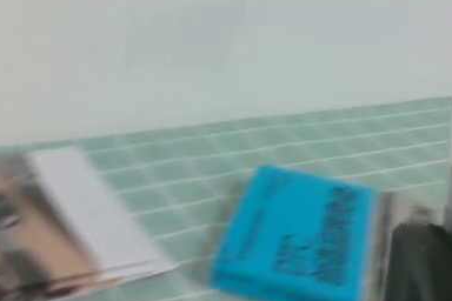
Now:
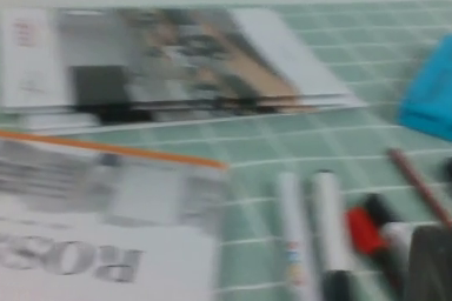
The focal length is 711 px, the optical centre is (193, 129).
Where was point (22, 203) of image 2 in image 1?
out of view
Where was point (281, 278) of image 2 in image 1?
out of view
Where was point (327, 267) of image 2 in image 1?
out of view
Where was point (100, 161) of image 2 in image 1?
out of view
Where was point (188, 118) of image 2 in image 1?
out of view
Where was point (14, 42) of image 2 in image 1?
out of view
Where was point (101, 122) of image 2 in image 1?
out of view
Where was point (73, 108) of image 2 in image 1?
out of view
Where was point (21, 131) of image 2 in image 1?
out of view
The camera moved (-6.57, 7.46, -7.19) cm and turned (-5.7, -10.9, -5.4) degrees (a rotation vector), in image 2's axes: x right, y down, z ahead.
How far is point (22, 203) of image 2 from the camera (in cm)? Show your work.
Same point in image 1: out of view, so can't triangulate
Depth by eye: about 44.3 cm
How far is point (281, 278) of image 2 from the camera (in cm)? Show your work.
Same point in image 1: out of view, so can't triangulate
Depth by eye: about 42.9 cm
